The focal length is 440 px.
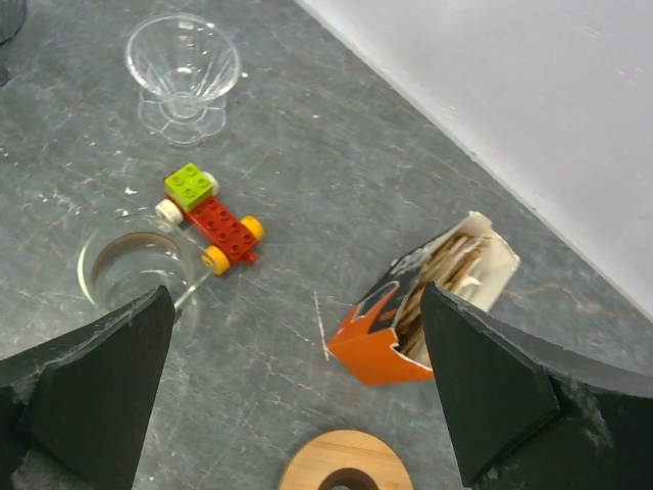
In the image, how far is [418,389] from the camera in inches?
17.47

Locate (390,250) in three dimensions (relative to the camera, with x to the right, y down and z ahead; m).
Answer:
(0.070, 0.006, 0.494)

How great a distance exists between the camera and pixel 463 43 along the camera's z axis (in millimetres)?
526

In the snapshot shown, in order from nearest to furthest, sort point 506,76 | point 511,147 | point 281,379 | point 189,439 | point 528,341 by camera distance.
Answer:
point 528,341 < point 189,439 < point 281,379 < point 506,76 < point 511,147

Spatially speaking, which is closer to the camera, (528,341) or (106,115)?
(528,341)

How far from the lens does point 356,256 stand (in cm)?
47.8

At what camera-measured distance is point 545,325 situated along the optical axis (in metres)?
0.52

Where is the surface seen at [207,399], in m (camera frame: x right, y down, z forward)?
(-0.104, 0.135, 0.379)

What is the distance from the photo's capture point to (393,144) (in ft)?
1.81

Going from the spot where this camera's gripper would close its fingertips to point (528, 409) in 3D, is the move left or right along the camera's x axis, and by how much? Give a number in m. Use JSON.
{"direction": "right", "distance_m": 0.047}

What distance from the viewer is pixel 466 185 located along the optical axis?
565 mm

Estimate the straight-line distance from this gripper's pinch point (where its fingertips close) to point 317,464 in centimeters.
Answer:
27.1

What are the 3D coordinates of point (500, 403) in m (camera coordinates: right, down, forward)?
(0.036, 0.033, 0.093)

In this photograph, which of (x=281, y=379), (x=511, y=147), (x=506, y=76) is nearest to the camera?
(x=281, y=379)

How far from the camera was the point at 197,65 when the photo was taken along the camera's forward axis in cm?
45.4

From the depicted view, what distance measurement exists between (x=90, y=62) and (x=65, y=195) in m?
0.16

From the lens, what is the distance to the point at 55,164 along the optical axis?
0.41m

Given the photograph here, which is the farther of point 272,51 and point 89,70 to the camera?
point 272,51

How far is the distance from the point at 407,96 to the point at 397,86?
0.02 meters

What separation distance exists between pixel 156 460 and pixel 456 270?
0.29 metres

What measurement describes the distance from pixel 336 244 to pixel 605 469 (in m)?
0.41

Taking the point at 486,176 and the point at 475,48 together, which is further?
the point at 486,176

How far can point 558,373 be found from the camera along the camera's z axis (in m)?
0.08

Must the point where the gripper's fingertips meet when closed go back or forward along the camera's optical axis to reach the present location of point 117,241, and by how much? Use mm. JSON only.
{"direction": "forward", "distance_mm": 157}

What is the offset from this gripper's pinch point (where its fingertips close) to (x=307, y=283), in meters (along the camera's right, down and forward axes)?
(-0.009, 0.022, 0.300)

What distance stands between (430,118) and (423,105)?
21 mm

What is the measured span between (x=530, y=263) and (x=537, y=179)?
0.11 m
